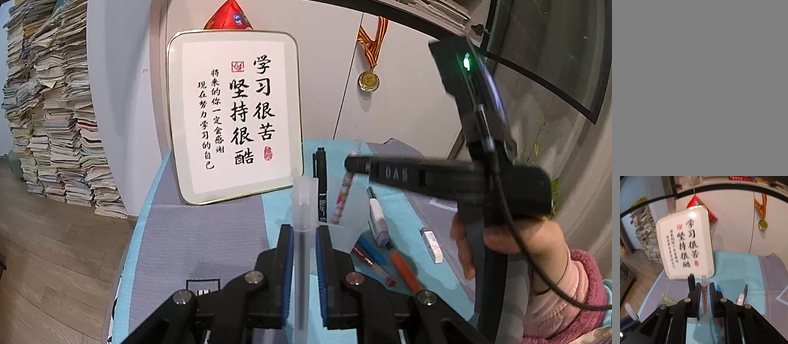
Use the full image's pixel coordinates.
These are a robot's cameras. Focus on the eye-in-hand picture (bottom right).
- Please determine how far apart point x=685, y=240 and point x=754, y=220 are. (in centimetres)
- 42.0 cm.
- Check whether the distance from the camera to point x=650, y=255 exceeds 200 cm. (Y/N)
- N.
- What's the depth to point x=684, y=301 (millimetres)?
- 72 mm.
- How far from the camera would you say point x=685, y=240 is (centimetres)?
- 24.6 cm.
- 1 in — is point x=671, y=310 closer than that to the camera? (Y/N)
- N.
